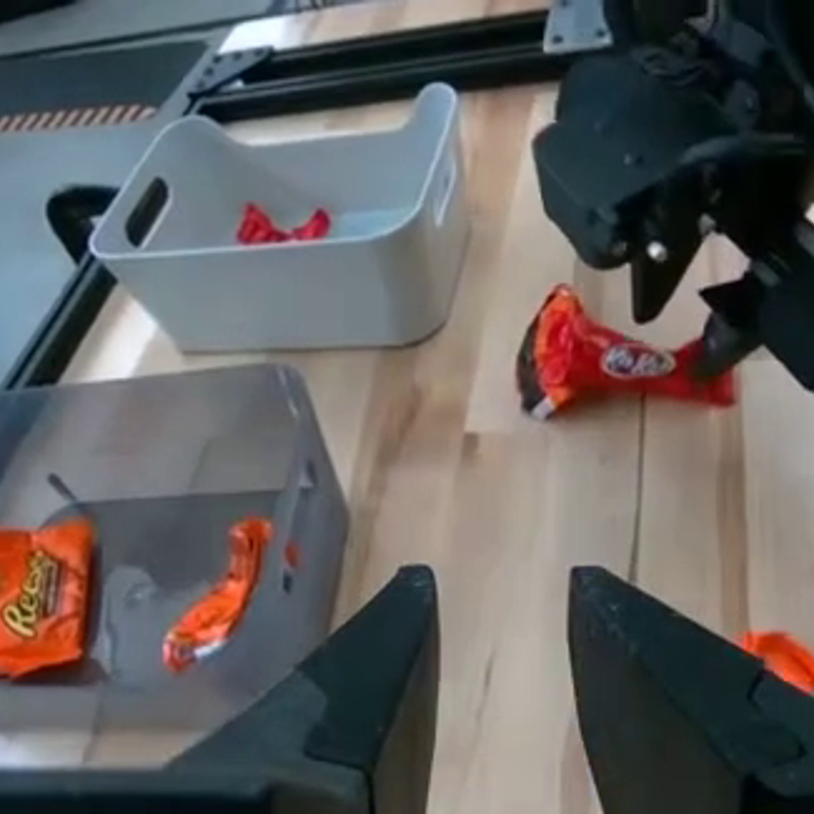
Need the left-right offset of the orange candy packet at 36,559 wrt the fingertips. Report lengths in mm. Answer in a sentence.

The lateral shift required before the jaws line up with the orange candy packet at 36,559 is 203 mm left.

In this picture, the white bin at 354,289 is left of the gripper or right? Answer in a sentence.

The lateral correction needed for the white bin at 354,289 is to the left.

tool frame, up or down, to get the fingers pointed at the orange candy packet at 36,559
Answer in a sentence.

In gripper coordinates, the vertical direction toward the orange candy packet at 36,559 is down.

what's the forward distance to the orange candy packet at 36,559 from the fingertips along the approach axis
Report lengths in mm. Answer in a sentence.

Projected onto the approach axis, the distance from the fingertips to the orange candy packet at 36,559 comes to 256 mm.

